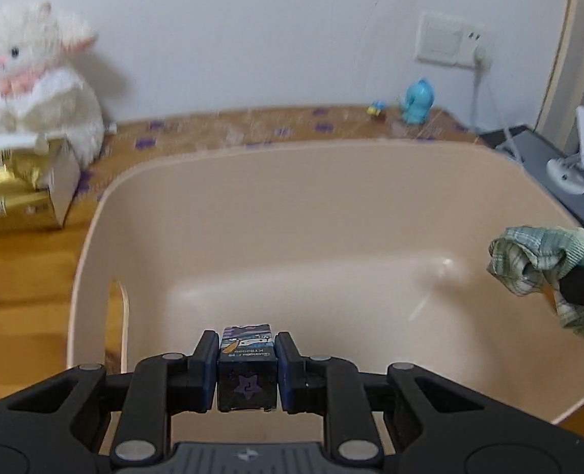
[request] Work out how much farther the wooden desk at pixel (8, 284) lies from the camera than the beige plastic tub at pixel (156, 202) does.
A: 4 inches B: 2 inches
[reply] B
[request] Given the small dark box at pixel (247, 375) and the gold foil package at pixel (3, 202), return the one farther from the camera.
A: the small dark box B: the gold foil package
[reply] B
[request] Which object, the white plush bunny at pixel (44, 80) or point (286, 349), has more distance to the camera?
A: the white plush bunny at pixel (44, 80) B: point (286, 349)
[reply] A
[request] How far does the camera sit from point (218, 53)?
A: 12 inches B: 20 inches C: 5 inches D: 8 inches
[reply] B
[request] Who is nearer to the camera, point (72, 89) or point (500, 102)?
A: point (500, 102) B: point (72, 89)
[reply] B
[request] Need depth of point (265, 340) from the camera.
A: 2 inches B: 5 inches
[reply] B
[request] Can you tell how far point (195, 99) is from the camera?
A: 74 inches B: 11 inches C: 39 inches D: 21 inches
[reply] D
